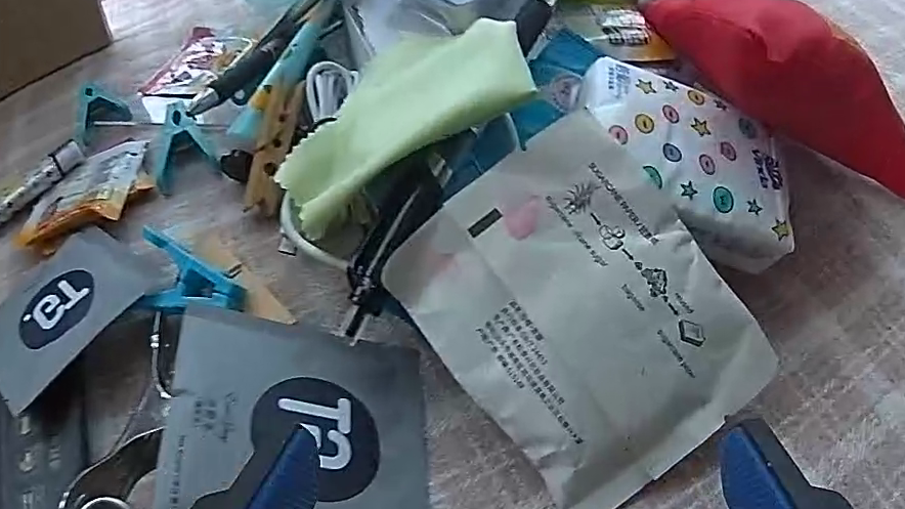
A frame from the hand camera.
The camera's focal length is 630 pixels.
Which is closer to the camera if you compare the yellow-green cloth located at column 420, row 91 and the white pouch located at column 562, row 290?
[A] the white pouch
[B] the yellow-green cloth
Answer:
A
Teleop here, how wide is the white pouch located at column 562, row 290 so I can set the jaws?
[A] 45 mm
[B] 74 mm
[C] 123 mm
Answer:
B
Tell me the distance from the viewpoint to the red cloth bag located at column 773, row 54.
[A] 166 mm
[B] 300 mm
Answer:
A
